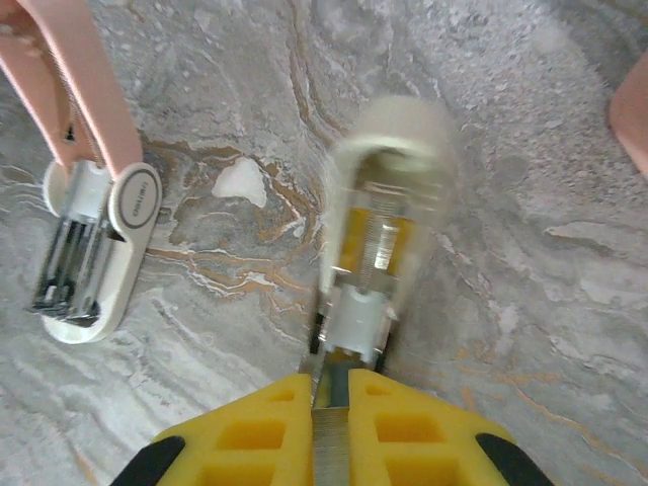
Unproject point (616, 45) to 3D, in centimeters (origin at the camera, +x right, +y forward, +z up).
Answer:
(10.7, 14.4, 7.3)

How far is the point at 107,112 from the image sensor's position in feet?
0.377

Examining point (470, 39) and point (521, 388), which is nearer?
point (521, 388)

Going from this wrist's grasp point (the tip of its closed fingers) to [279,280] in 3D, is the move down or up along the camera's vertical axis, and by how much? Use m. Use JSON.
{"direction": "up", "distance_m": 0.022}

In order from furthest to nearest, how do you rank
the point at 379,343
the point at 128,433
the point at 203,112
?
the point at 203,112 > the point at 128,433 > the point at 379,343

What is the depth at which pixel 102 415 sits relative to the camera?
0.448 feet

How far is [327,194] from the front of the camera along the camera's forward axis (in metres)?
0.144

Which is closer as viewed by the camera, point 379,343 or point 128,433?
point 379,343

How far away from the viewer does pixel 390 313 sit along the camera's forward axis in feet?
0.370

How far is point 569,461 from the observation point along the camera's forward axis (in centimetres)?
11.9

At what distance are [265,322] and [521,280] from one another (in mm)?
88

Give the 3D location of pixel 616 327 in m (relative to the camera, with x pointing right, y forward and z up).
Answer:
(0.093, 0.125, -0.027)

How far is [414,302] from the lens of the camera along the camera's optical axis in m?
0.133

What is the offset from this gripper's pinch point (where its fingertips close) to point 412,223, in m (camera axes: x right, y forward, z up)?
(0.020, 0.004, 0.040)

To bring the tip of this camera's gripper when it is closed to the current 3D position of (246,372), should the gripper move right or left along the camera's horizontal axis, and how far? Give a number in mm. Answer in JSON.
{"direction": "left", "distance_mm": 28}

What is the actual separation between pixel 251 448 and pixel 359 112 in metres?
0.119

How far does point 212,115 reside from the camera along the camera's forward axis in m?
0.155

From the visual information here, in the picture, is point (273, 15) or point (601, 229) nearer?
point (601, 229)

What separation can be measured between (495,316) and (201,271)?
103 mm

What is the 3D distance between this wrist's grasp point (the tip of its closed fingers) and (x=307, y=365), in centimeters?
3.0

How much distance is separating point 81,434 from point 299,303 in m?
0.088

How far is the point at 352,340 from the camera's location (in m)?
0.112

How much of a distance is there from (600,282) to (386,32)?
0.392 ft

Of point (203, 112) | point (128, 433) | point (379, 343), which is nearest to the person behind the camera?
point (379, 343)

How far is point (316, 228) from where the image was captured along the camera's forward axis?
142 mm

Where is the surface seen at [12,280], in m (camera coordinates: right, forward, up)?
(-0.120, 0.150, -0.014)

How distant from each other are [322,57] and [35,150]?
0.403ft
